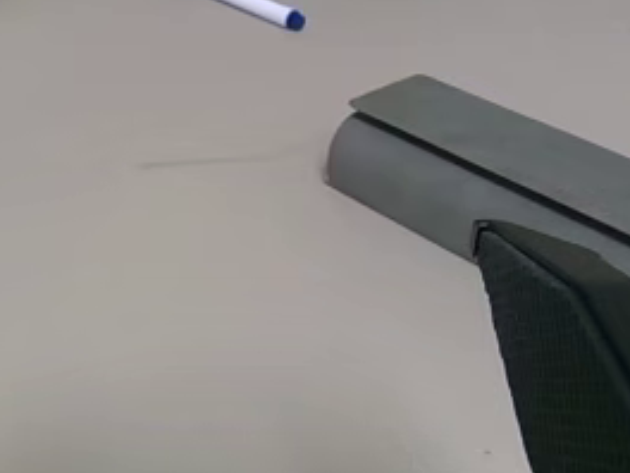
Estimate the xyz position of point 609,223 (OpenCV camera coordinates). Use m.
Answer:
(0.087, -0.004, 0.304)

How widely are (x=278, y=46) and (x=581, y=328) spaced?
369 millimetres

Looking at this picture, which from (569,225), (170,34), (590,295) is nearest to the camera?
(590,295)

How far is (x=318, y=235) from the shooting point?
0.340 m

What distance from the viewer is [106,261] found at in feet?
1.043

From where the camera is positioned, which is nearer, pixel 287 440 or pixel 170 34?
pixel 287 440

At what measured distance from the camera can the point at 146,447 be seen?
25.6 cm

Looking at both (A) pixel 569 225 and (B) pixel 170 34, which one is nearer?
(A) pixel 569 225

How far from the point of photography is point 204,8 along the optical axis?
1.611ft

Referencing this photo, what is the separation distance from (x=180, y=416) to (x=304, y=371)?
0.134ft

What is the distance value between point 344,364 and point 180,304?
0.056 m

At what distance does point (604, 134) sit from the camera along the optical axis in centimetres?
40.7

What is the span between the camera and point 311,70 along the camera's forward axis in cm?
44.1

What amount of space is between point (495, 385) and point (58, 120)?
0.699 feet

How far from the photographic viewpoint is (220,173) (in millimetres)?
367

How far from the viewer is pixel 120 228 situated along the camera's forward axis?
13.15 inches

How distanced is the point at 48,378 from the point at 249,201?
0.367ft

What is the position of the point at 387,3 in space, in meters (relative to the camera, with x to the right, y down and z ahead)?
(0.037, -0.121, 0.505)

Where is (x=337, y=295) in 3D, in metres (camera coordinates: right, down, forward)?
(0.007, 0.019, 0.315)

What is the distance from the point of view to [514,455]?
266 millimetres

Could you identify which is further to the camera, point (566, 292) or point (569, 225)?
point (569, 225)

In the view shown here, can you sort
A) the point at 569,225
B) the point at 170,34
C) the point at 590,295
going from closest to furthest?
the point at 590,295 < the point at 569,225 < the point at 170,34

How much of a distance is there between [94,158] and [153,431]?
145 mm
